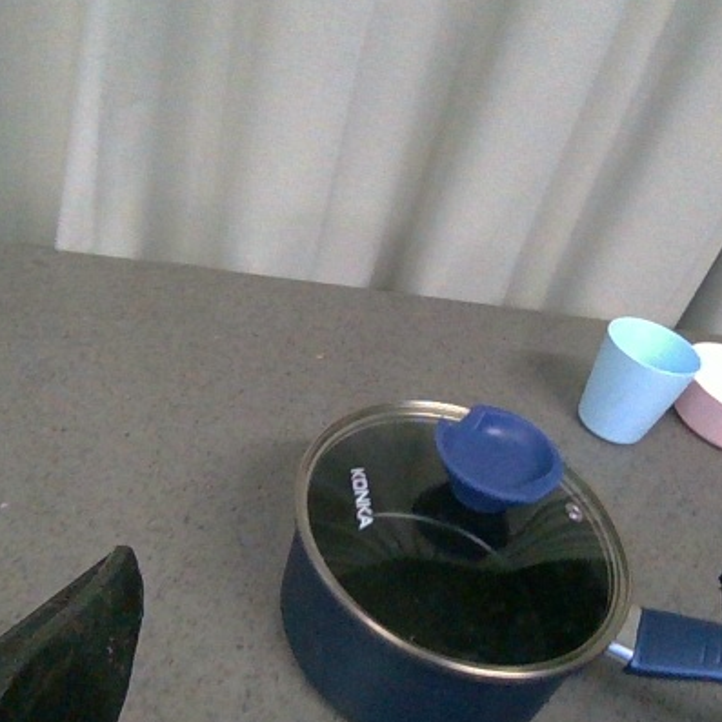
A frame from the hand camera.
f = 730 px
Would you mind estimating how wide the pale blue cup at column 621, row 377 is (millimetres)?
About 65 mm across.
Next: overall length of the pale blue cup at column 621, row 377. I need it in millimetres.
Roughly 103 mm.
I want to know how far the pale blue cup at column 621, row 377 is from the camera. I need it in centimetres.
Maybe 55.6 cm.
